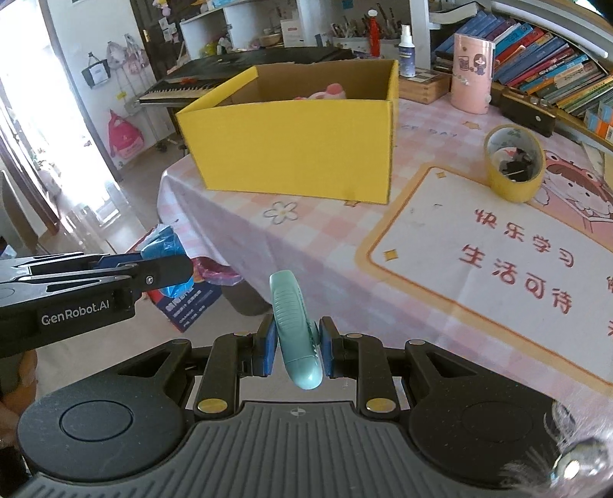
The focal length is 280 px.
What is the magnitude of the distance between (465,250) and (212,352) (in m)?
0.248

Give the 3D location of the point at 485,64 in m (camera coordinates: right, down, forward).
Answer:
(0.356, -0.355, 0.357)

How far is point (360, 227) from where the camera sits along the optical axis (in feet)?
0.921

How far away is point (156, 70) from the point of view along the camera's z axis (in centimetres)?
189.9

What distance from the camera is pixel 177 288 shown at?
178 mm

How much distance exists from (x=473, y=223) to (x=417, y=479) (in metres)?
0.292

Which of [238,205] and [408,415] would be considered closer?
[408,415]

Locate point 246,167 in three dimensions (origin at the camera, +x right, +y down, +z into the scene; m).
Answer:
(-0.056, -0.101, 0.318)

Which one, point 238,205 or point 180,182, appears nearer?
point 238,205

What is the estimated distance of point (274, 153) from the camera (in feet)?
0.949

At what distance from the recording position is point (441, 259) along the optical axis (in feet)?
0.785

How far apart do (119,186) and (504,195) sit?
2661mm

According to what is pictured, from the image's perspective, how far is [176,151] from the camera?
2.261 m

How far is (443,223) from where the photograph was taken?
0.266 metres

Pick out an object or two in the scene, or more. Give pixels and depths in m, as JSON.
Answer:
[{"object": "yellow tape roll", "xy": [513, 166], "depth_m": 0.266}, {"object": "printed mat", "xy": [498, 268], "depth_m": 0.220}, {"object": "white spray bottle", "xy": [406, 49], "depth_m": 0.434}, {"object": "pink cylindrical tin", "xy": [472, 72], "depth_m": 0.382}]

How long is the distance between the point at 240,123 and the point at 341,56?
1.936 ft

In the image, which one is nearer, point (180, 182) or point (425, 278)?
point (425, 278)

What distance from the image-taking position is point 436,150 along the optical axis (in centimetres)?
36.0
